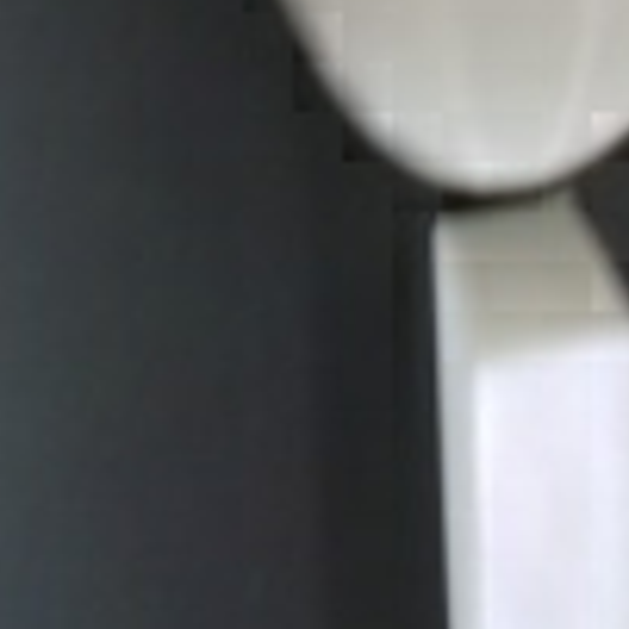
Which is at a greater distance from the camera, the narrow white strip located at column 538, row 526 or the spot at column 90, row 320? the spot at column 90, row 320
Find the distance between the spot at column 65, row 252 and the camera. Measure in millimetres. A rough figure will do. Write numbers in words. one hundred forty-six millimetres
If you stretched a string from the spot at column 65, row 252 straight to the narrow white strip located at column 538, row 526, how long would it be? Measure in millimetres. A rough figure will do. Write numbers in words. seventy-one millimetres
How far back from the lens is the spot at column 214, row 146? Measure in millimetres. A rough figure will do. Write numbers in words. one hundred forty-four millimetres
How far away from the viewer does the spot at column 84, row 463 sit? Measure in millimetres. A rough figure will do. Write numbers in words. one hundred fifty-four millimetres
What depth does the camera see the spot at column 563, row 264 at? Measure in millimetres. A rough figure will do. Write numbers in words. one hundred twenty-eight millimetres
